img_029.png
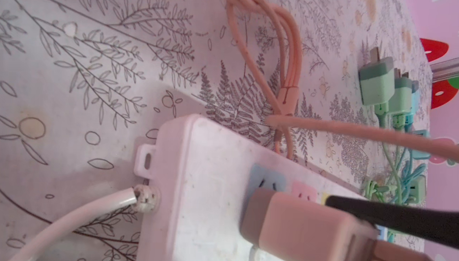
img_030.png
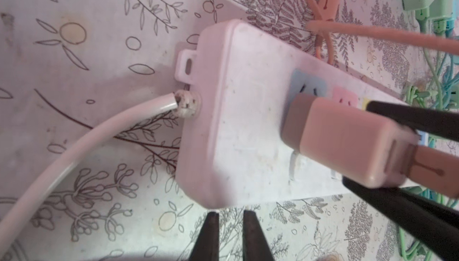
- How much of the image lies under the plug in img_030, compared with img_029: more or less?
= more
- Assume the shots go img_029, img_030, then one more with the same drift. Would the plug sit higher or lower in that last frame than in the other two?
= higher
